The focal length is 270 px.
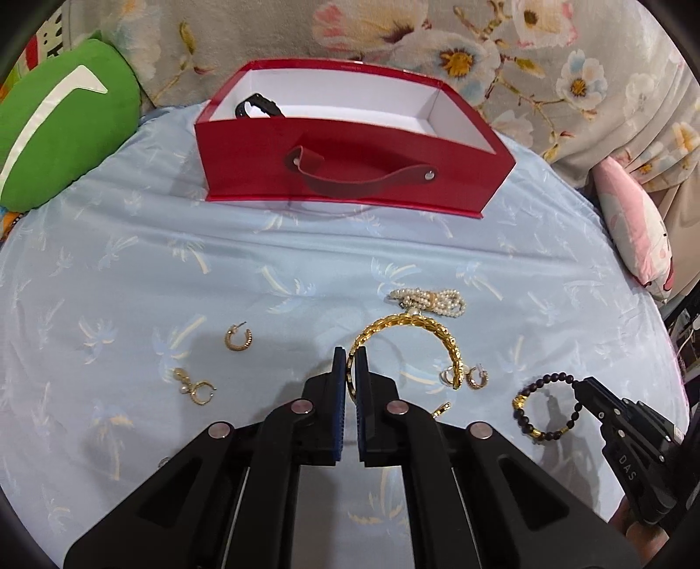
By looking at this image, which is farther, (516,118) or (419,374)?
(516,118)

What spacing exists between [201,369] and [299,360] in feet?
0.214

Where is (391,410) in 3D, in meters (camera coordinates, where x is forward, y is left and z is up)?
(0.071, -0.012, -0.037)

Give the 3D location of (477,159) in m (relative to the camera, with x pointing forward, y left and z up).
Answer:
(0.229, -0.128, 0.125)

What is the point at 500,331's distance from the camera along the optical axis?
8.25 inches

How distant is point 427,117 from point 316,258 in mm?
381

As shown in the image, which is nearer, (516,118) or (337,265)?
(337,265)

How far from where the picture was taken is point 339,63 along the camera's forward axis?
31.7 centimetres

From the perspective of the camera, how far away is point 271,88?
0.337 meters

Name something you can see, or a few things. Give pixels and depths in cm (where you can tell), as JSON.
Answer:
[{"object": "gold bangle", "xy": [419, 328]}, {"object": "red box", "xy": [350, 168], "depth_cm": 23.6}, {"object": "dangling earring", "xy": [194, 387], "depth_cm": 13.9}, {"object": "floral blanket", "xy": [437, 39]}, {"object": "pink plush toy", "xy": [634, 228]}, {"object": "green cushion", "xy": [57, 127]}]

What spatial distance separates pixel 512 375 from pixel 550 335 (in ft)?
0.268

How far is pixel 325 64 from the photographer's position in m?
0.315

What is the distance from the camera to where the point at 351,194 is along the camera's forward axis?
0.236 metres

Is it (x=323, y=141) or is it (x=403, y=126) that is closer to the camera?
(x=323, y=141)

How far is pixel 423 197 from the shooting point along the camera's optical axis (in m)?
0.277

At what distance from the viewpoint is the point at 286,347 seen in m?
0.170

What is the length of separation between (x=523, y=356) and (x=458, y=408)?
9.0cm

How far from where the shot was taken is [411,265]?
0.234 m
